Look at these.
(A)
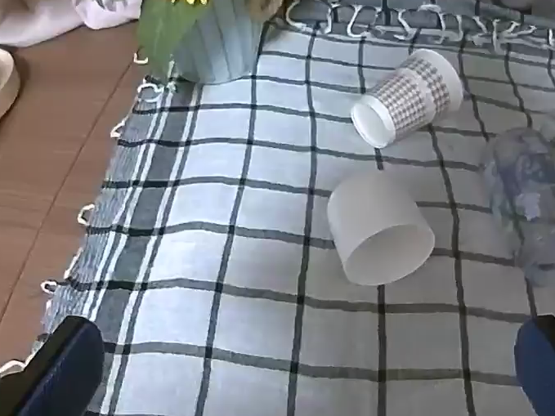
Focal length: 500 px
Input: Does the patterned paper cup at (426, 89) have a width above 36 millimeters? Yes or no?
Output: yes
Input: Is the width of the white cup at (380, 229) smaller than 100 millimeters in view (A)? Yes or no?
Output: yes
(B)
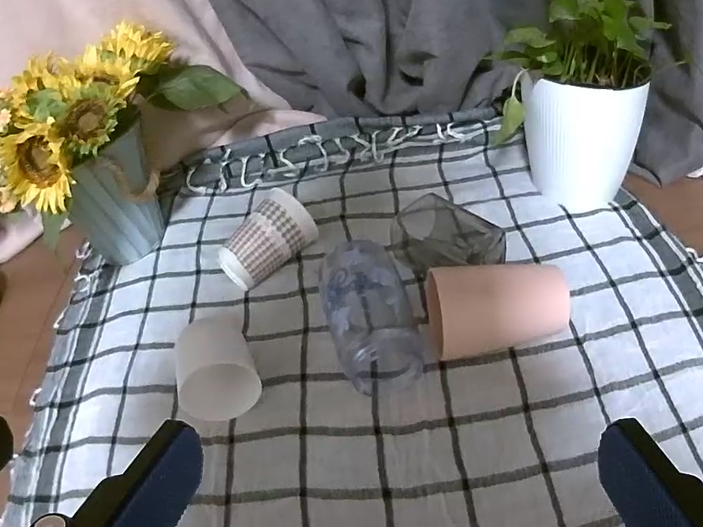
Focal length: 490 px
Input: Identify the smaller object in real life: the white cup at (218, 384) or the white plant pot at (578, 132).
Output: the white cup
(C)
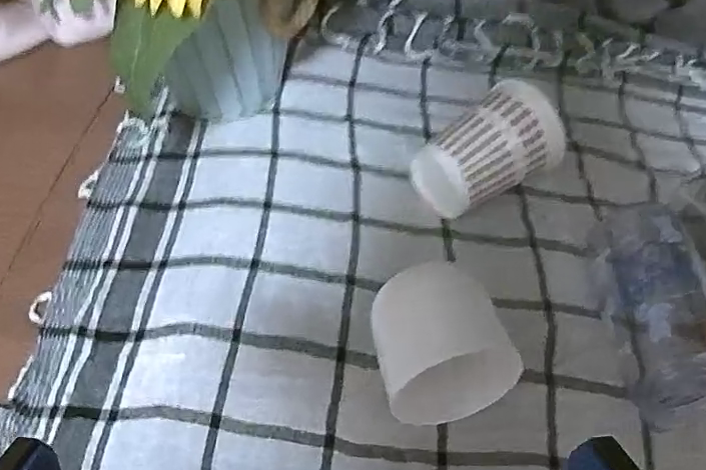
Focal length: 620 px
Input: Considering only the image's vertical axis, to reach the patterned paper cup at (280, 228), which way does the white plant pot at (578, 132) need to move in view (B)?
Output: down
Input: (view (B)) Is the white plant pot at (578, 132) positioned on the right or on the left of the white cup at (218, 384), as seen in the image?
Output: right
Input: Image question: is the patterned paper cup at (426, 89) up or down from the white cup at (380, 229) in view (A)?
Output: up
